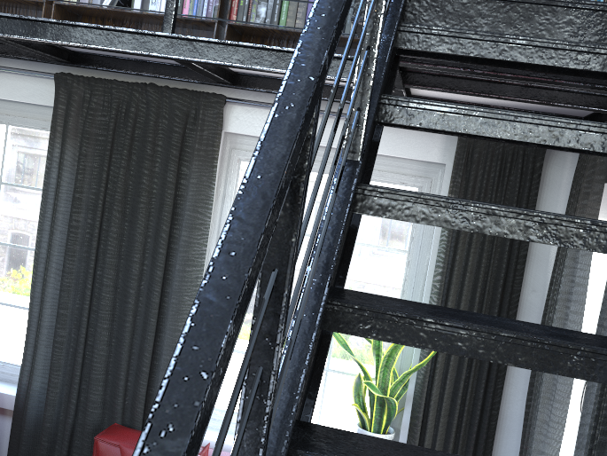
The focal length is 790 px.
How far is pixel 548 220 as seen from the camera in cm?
131

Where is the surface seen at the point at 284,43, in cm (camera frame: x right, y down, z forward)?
(-10, -93, 396)

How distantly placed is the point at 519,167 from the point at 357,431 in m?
1.52

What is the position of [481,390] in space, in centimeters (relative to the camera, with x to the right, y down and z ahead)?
(84, 77, 377)

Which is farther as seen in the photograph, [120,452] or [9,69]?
[9,69]

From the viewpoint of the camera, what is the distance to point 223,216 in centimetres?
418

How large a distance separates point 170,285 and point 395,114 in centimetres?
272

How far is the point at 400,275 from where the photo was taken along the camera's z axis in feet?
13.4

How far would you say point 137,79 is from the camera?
4106mm

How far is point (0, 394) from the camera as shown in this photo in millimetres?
4268

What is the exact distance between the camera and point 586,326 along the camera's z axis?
11.4 feet

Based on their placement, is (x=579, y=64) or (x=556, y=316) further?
(x=556, y=316)

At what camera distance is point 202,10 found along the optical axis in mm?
3763

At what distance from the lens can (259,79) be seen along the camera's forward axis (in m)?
3.95

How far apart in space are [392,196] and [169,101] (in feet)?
9.28

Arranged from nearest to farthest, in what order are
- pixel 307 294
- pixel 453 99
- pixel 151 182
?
pixel 307 294 < pixel 453 99 < pixel 151 182

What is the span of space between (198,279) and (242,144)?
0.75 meters

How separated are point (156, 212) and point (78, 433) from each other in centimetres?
128

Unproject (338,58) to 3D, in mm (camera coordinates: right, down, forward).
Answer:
(133, -644, 2990)

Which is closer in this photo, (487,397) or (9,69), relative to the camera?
(487,397)

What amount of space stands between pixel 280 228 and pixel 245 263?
0.65 ft

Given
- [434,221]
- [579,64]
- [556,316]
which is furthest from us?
[556,316]

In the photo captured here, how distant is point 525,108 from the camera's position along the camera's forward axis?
3691 millimetres
